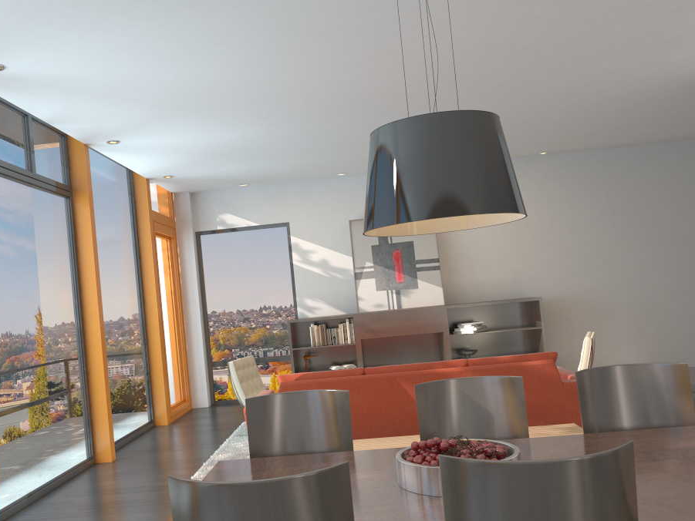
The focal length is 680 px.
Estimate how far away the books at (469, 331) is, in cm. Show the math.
Edge pixels: (453, 331), (486, 330)
Physical size ≈ 45.4 cm
Size in pixels = √((486 - 453)² + (331 - 330)²) = 33 px
Depth = focal length × physical size / size in pixels = 680 × 45.4 / 33 = 935.5 cm
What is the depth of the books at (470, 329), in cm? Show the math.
Edge pixels: (454, 332), (487, 328)
Physical size ≈ 44.8 cm
Size in pixels = √((487 - 454)² + (332 - 328)²) = 33 px
Depth = focal length × physical size / size in pixels = 680 × 44.8 / 33 = 923.2 cm
